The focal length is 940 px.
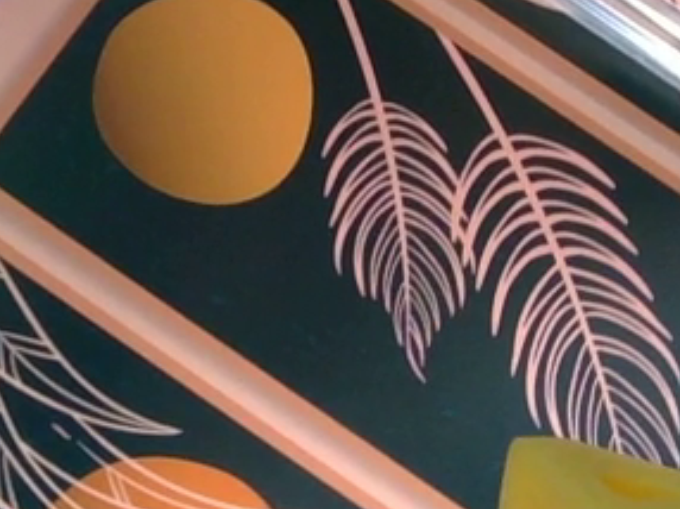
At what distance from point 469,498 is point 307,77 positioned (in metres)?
0.347

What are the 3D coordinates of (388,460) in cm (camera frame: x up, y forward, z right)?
(-15.3, 74.9, 3.4)

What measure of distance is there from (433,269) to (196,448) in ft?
0.754

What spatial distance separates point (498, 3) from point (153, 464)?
0.463 metres

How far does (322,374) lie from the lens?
0.743 m

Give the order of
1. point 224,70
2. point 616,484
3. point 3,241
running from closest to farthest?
point 616,484
point 3,241
point 224,70

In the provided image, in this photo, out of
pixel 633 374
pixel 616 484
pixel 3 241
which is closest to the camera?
pixel 616 484

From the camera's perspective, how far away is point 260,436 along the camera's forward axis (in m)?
0.729

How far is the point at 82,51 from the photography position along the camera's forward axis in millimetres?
716

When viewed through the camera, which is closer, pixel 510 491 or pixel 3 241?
pixel 510 491

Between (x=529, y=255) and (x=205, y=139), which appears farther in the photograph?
(x=529, y=255)

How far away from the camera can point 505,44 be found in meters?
0.793

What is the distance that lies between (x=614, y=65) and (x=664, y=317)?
8.18 inches

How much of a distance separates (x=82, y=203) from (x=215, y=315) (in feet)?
0.440

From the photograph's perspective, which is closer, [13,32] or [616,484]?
[616,484]

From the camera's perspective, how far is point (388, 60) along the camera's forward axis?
77.2 cm

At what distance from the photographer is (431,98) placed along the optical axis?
777 millimetres

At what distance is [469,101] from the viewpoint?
78.3 cm

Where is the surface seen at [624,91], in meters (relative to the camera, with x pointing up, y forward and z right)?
(0.137, 0.810, 0.233)

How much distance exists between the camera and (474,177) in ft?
2.558

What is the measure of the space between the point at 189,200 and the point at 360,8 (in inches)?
8.43

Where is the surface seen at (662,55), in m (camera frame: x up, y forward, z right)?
(0.165, 0.802, 0.262)

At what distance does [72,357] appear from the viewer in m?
0.702
